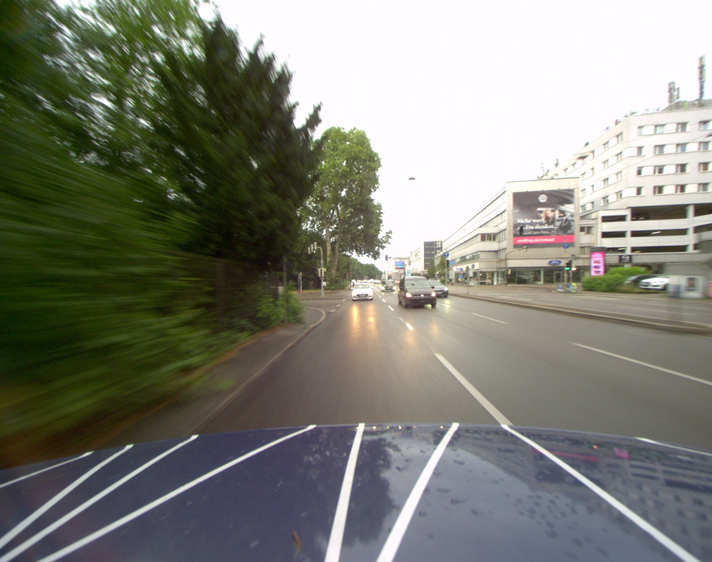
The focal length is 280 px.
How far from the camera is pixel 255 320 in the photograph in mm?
7733

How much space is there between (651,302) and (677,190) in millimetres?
46339

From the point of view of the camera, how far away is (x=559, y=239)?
1887 inches

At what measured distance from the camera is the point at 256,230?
20.2 ft

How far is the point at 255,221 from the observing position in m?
6.72

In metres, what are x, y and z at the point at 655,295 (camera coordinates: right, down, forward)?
(23.10, 1.17, 20.92)

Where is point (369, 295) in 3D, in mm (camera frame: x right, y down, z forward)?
(1135, 1251, 23612)

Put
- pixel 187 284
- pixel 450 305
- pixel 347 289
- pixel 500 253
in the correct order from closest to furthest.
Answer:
pixel 187 284 < pixel 450 305 < pixel 347 289 < pixel 500 253

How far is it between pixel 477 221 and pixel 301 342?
73942 mm

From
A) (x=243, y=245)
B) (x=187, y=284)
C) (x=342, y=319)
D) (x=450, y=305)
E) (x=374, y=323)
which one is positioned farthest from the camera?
(x=450, y=305)

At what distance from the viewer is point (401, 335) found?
839 centimetres

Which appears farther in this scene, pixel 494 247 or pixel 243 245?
pixel 494 247

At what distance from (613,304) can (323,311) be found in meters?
16.9

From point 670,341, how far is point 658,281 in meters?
24.1

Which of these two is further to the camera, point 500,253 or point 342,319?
point 500,253

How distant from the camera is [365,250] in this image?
54486 mm

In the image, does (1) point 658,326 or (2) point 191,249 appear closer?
(2) point 191,249

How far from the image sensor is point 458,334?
26.8ft

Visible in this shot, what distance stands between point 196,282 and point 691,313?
61.0 feet

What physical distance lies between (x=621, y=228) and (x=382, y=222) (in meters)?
40.8

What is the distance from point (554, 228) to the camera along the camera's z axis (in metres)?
48.0

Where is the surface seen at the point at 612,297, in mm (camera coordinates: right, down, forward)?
(19711, 1274, 20917)

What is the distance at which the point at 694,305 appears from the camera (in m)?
14.8
